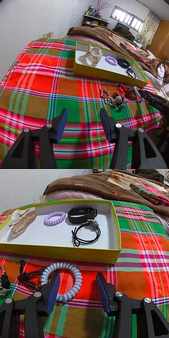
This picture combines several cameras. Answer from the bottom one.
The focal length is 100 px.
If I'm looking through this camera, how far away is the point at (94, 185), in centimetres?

41cm.

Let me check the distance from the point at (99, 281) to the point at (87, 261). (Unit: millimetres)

45mm.

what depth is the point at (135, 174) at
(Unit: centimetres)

106cm.

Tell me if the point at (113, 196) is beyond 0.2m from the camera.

Yes.

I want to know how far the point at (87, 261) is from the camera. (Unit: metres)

0.14m.

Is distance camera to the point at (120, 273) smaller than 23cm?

Yes.

